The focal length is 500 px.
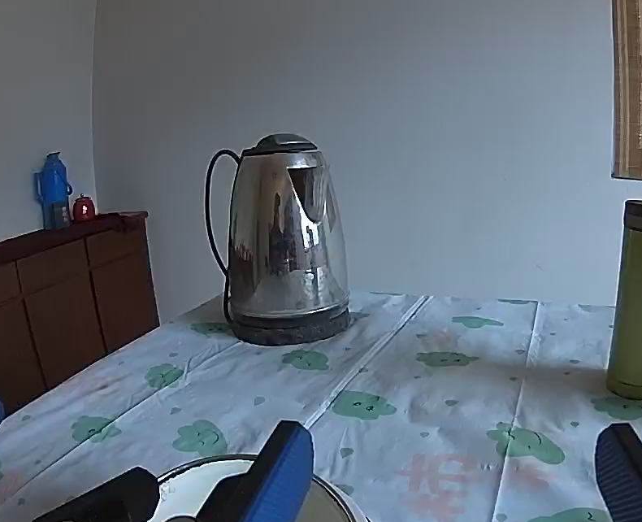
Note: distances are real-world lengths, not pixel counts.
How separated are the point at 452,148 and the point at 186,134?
123.9 cm

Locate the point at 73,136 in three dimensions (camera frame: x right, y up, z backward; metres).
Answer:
(-1.405, 0.686, -2.471)

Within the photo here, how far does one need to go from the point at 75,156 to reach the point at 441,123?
6.488 feet

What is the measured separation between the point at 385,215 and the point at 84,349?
149.3 centimetres

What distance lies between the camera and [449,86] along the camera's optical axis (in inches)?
65.64

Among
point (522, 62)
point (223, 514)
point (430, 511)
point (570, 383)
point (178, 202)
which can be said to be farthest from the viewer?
point (178, 202)

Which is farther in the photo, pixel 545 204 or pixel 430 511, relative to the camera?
pixel 545 204

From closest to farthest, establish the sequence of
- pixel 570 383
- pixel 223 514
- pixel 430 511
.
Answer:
pixel 223 514 → pixel 430 511 → pixel 570 383

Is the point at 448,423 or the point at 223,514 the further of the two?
the point at 448,423

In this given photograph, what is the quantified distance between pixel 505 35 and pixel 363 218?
86.2cm

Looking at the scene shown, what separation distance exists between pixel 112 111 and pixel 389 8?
1.579 m

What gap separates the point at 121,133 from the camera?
245.6 centimetres

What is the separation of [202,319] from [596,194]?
1.407 m

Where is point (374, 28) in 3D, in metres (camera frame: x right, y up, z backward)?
(0.158, 0.881, -1.745)

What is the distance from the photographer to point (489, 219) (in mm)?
1695

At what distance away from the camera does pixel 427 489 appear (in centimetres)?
31.5

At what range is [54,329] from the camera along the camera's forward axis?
1.965 metres

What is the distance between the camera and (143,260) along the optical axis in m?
2.478

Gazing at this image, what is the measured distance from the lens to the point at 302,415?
17.08 inches

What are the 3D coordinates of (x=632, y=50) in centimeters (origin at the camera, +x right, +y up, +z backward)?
(103.8, 78.1, -139.5)

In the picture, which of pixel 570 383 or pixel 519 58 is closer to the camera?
pixel 570 383

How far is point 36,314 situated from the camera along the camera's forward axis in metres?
1.882

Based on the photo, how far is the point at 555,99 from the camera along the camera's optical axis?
1.516 m
